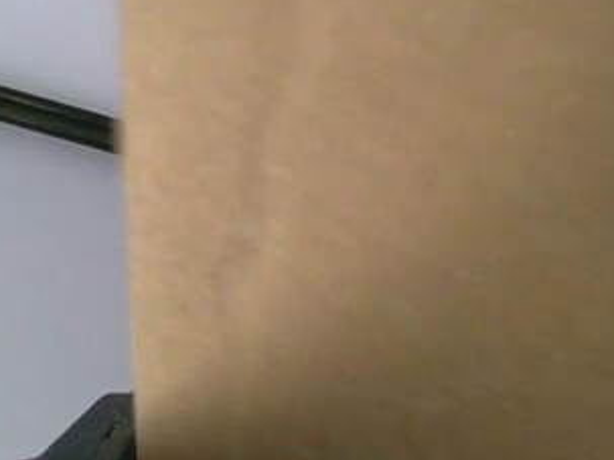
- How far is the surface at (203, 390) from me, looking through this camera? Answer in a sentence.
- The range from the camera to the surface at (203, 390) is 2.9 inches.
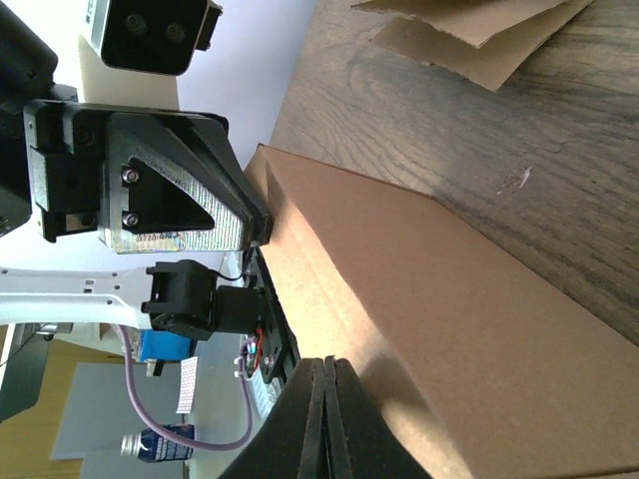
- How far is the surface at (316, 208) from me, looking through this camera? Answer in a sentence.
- The range from the camera to the surface at (316, 208) is 6.1 inches.
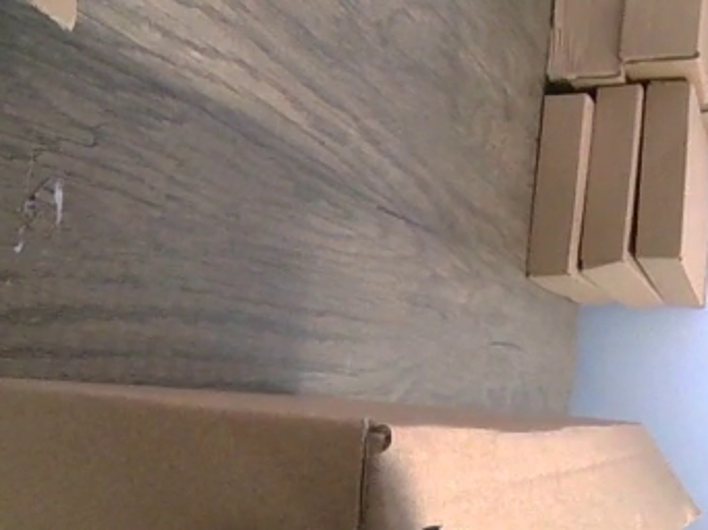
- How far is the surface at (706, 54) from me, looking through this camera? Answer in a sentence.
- The range from the camera to the surface at (706, 54) is 24.0 inches.
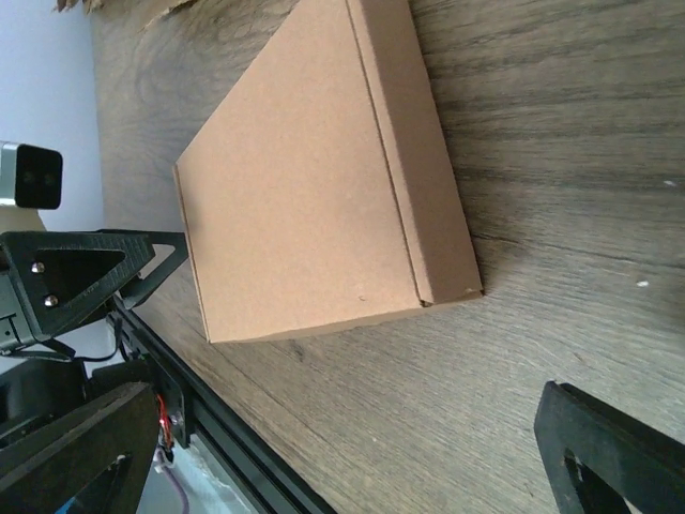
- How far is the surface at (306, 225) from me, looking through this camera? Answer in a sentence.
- The range from the camera to the surface at (306, 225) is 7.1 inches.
